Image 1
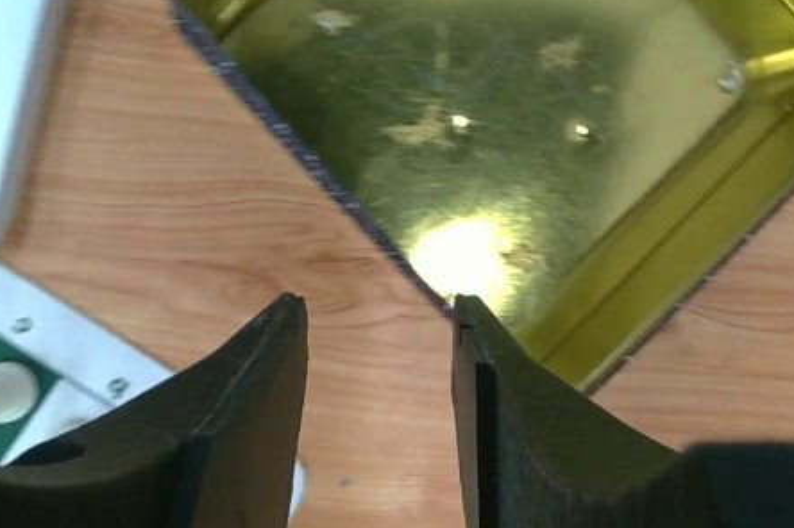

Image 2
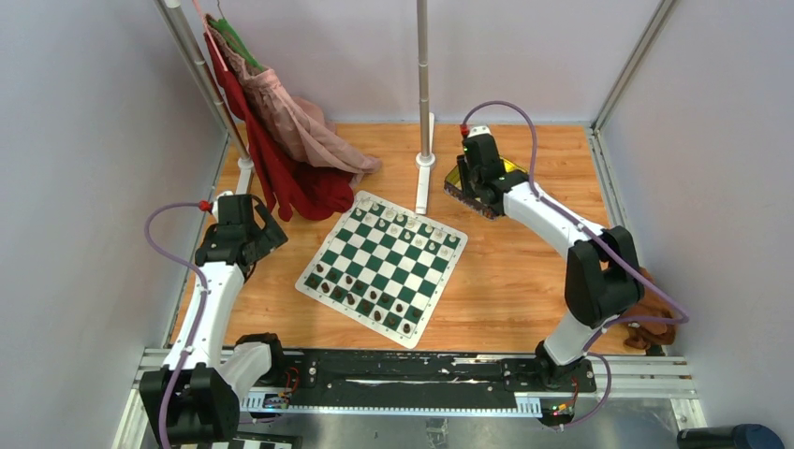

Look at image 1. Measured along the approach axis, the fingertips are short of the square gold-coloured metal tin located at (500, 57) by 5.4 in.
